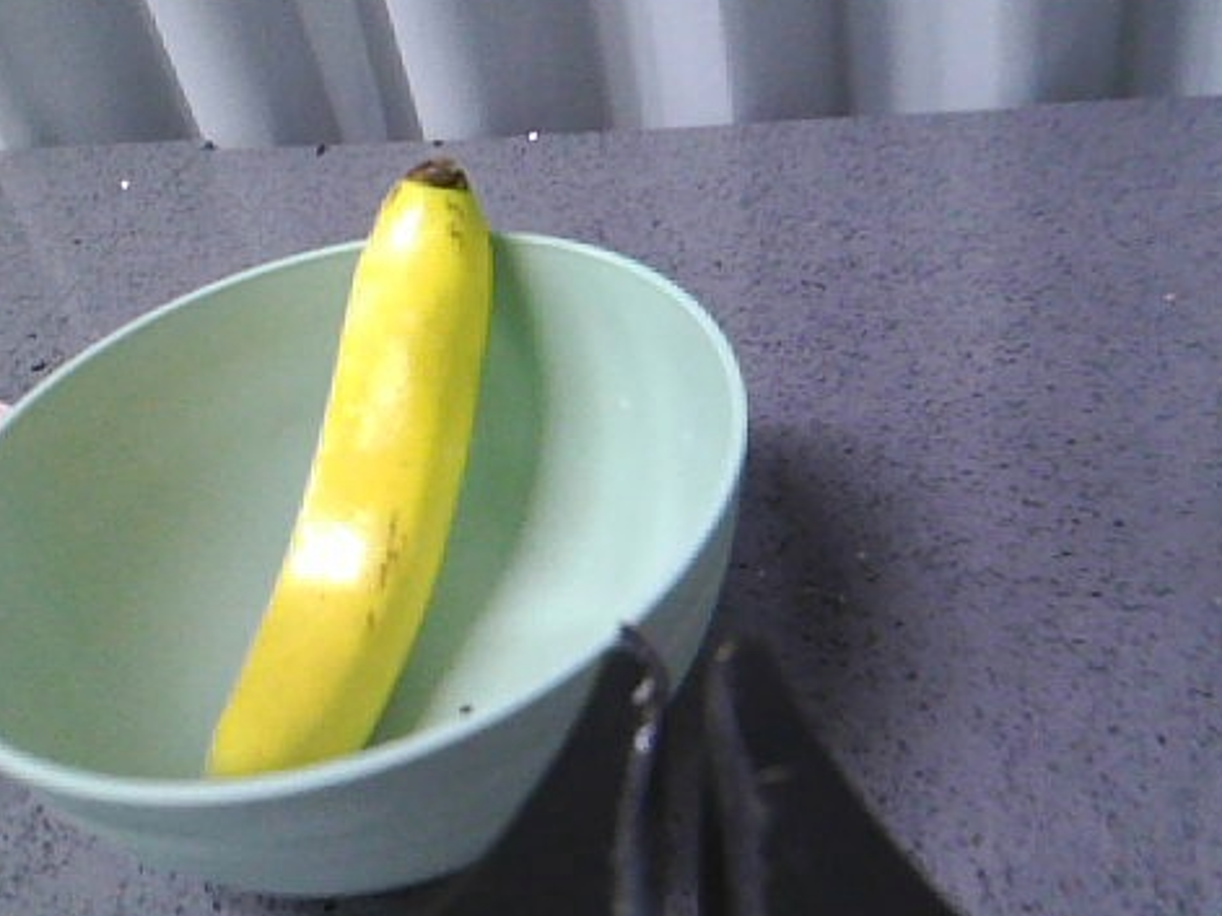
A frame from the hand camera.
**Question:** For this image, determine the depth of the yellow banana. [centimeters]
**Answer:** 32.3

